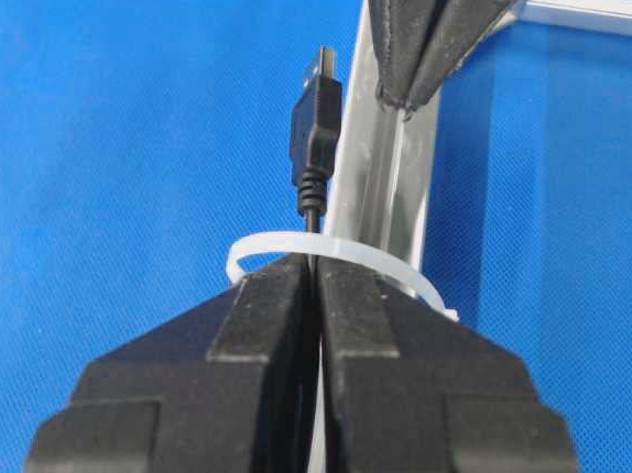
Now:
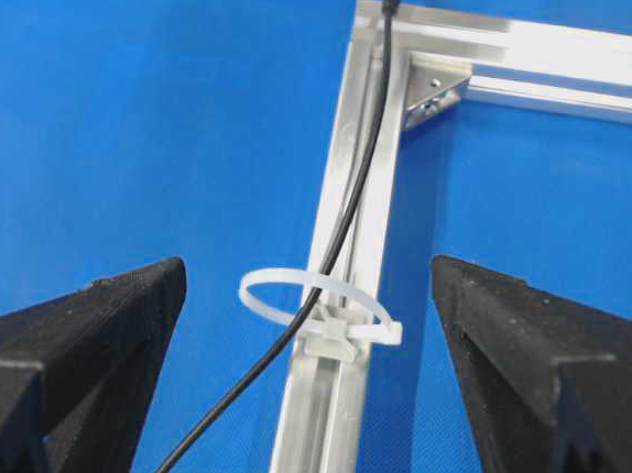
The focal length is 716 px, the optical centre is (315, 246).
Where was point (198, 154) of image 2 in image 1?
[183, 91]
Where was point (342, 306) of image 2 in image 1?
hidden
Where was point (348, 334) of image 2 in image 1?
hidden
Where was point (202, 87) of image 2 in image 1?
[187, 8]
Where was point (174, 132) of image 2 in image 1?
[152, 64]
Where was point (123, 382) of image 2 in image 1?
on the gripper
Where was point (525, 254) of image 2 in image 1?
[607, 215]
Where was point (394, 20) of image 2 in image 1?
out of view
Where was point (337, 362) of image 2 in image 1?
hidden
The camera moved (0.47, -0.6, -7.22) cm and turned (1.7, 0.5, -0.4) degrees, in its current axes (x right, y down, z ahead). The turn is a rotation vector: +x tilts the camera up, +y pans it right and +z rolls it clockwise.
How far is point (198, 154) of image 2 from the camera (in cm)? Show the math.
Same point in image 1: (183, 91)
Lens distortion: small
With the camera's turn undone = (183, 91) rotated by (-1.7, -0.5, 0.4) degrees = (178, 112)
Disparity in y = 112 − 154 = -42 px
Pixels from centre = 112 − 246 = -134 px
Depth = (focal length × move down − pixels from centre × move ahead) ÷ disparity = (716 × (-0.6) − (-134) × (-7.22)) ÷ (-42) = (-429.6 − 967.48) ÷ (-42) = -1397.08 ÷ (-42) = 33.3 cm
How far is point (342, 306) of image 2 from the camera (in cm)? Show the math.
Same point in image 1: hidden, so can't triangulate
Estimated depth ≈ 27.8 cm
